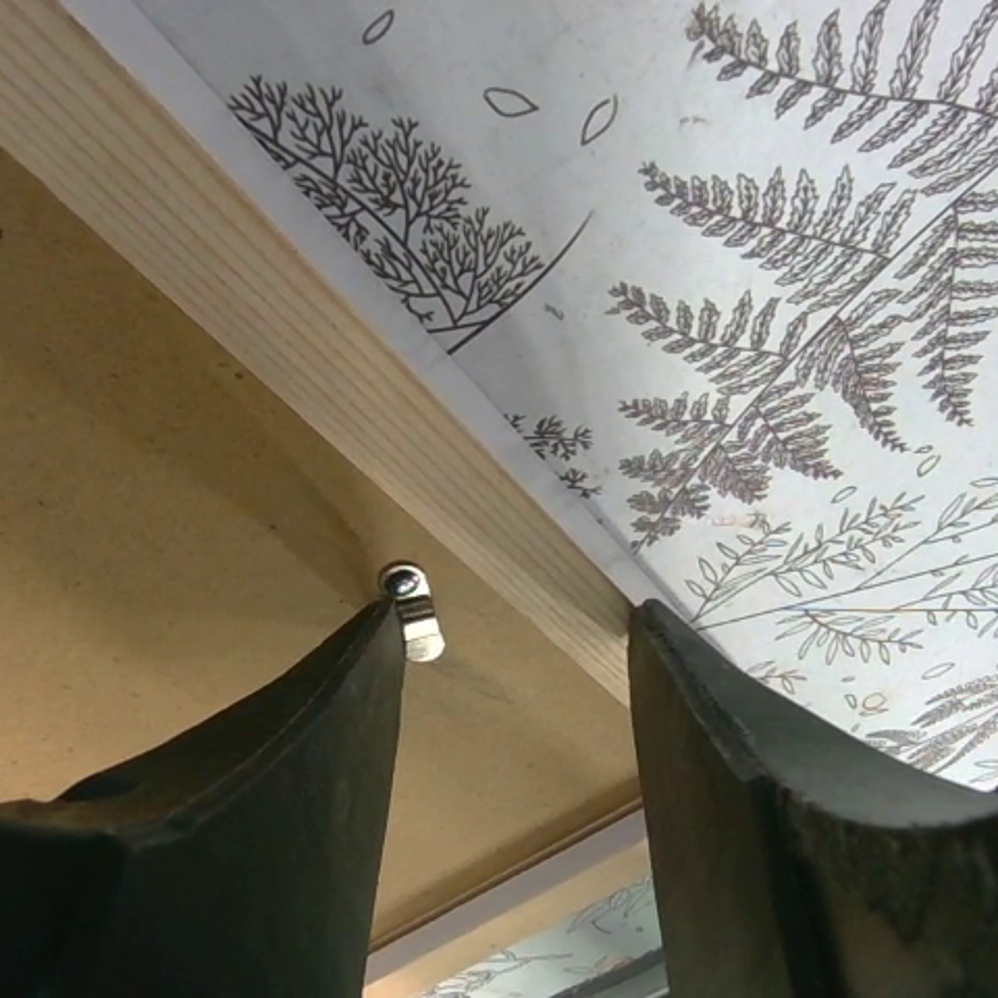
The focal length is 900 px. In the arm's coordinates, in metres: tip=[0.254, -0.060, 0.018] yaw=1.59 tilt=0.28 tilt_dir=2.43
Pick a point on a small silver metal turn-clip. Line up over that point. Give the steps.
Small silver metal turn-clip: at (402, 576)
Where the gripper would land: (507, 599)
Offset right in the image ≈ -0.017 m
Offset up in the image ≈ 0.005 m
Image right, in the arm's axes = (cos(yaw), sin(yaw)) = (cos(1.59), sin(1.59)) = (-0.019, 1.000)
Image up, in the arm's axes = (-sin(yaw), cos(yaw)) = (-1.000, -0.019)
Move = offset right * image right + offset up * image up = -0.017 * (-0.019, 1.000) + 0.005 * (-1.000, -0.019) = (-0.005, -0.017) m
Target = tip + move = (0.254, -0.060) + (-0.005, -0.017) = (0.249, -0.077) m
Distance to move = sqrt((-0.005)^2 + (-0.017)^2) = 0.018 m
Lined up already (within 0.02 m)? 0.018 < 0.02, so yes
